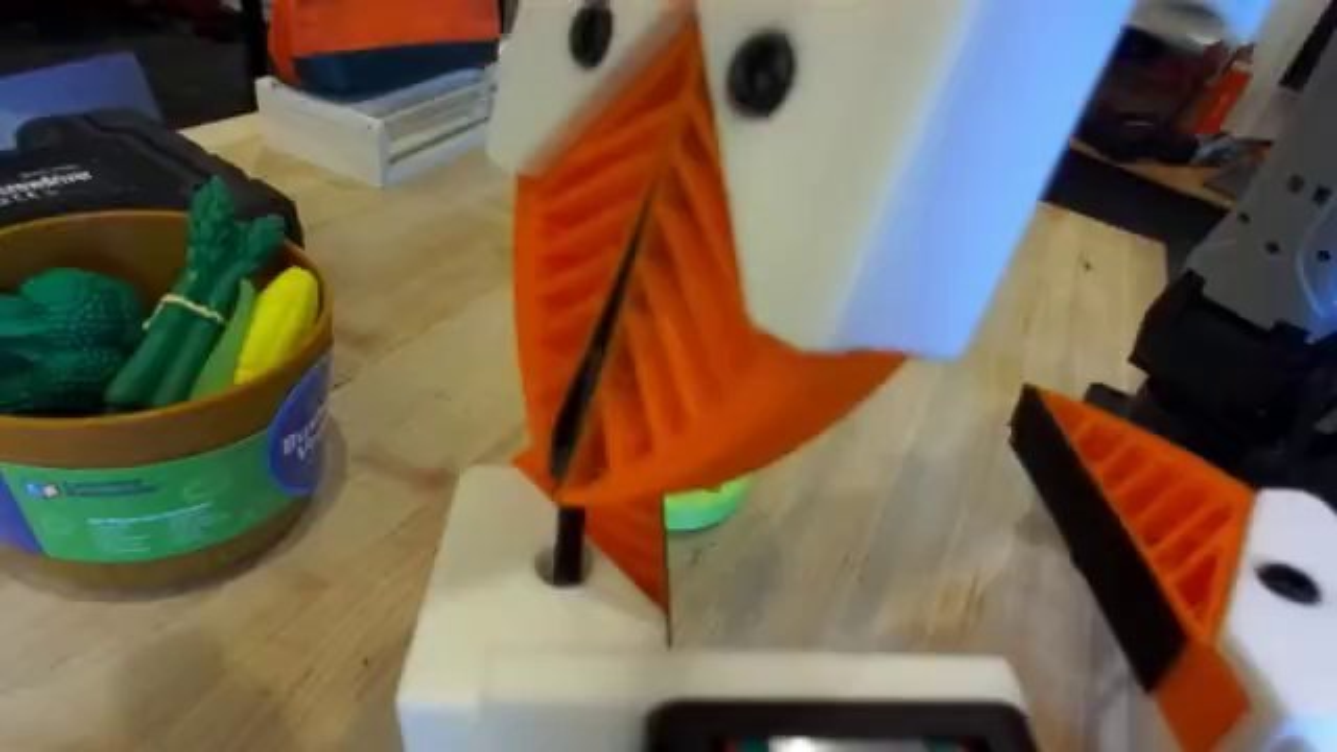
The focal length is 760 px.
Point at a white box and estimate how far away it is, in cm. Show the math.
Location: (374, 126)
Endpoints: (374, 96), (379, 187)
Apparent span = √((379 - 374)² + (187 - 96)²) = 91 px
Actual span ≈ 7.0 cm
Depth = focal length · actual span / apparent span = 760 · 7.0 / 91 = 58.5 cm
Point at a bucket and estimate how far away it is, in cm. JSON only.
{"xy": [149, 416], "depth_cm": 23.5}
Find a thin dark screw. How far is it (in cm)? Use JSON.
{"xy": [569, 548], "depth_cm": 13.2}
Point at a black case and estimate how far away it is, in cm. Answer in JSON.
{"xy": [126, 157], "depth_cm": 43.1}
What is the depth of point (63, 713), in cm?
25.5
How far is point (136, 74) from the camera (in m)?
1.409
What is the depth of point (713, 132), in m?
0.115
